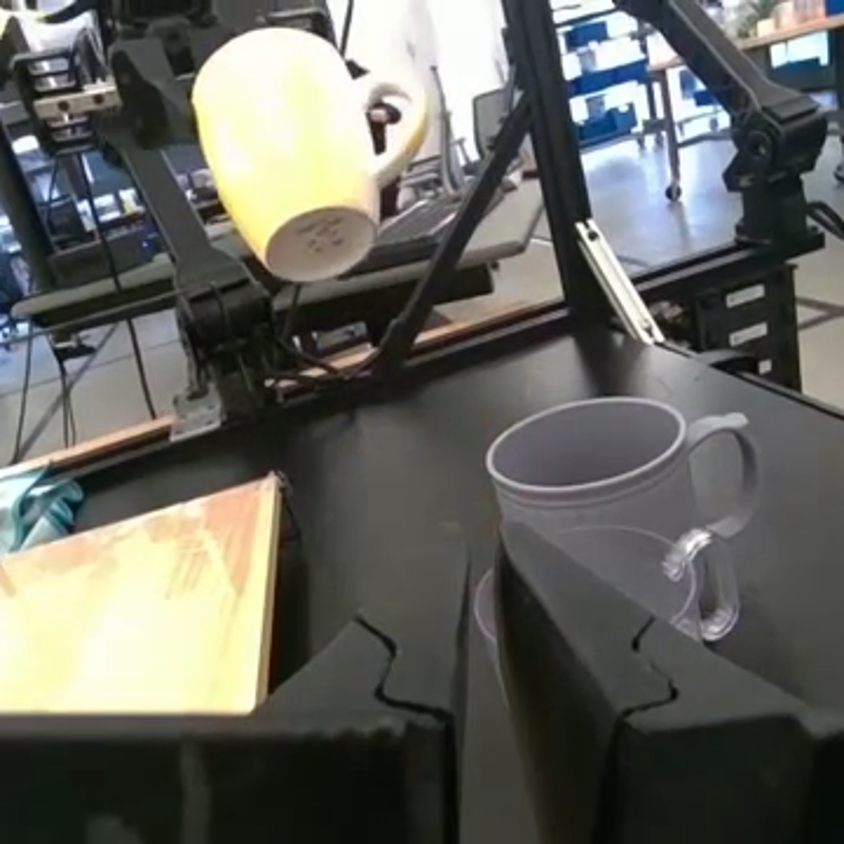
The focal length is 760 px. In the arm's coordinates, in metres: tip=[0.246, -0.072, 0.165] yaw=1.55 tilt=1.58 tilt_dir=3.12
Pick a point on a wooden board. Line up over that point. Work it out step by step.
Wooden board: pixel (111, 622)
Spot straight below the gripper: below the picture
Offset right in the picture: about -0.208 m
Offset up in the picture: about 0.246 m
Picture right, in the arm's axes = (cos(yaw), sin(yaw)) = (cos(1.55), sin(1.55)) = (0.021, 1.000)
Picture up, in the arm's axes = (-sin(yaw), cos(yaw)) = (-1.000, 0.021)
Move = offset right * picture right + offset up * picture up = -0.208 * (0.021, 1.000) + 0.246 * (-1.000, 0.021) = (-0.250, -0.203) m
New position = tip + move = (0.246, -0.072) + (-0.250, -0.203) = (-0.004, -0.275) m
Distance to move = sqrt((-0.250)^2 + (-0.203)^2) = 0.322 m
Lined up before moving (within 0.02 m)? 0.322 >= 0.02, so no
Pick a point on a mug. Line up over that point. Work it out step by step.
Mug: pixel (303, 174)
Spot straight below the gripper: below the picture
Offset right in the picture: about -0.046 m
Offset up in the picture: about 0.271 m
Picture right, in the arm's axes = (cos(yaw), sin(yaw)) = (cos(1.55), sin(1.55)) = (0.021, 1.000)
Picture up, in the arm's axes = (-sin(yaw), cos(yaw)) = (-1.000, 0.021)
Move = offset right * picture right + offset up * picture up = -0.046 * (0.021, 1.000) + 0.271 * (-1.000, 0.021) = (-0.272, -0.040) m
New position = tip + move = (0.246, -0.072) + (-0.272, -0.040) = (-0.026, -0.112) m
Distance to move = sqrt((-0.272)^2 + (-0.040)^2) = 0.275 m
Lined up before moving (within 0.02 m)? 0.275 >= 0.02, so no
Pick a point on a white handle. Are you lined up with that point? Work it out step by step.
White handle: pixel (388, 165)
Spot straight below the gripper: below the picture
Offset right in the picture: about -0.008 m
Offset up in the picture: about 0.304 m
Picture right, in the arm's axes = (cos(yaw), sin(yaw)) = (cos(1.55), sin(1.55)) = (0.021, 1.000)
Picture up, in the arm's axes = (-sin(yaw), cos(yaw)) = (-1.000, 0.021)
Move = offset right * picture right + offset up * picture up = -0.008 * (0.021, 1.000) + 0.304 * (-1.000, 0.021) = (-0.304, -0.002) m
New position = tip + move = (0.246, -0.072) + (-0.304, -0.002) = (-0.058, -0.074) m
Distance to move = sqrt((-0.304)^2 + (-0.002)^2) = 0.304 m
Lined up (within 0.02 m)? 0.304 >= 0.02, so no
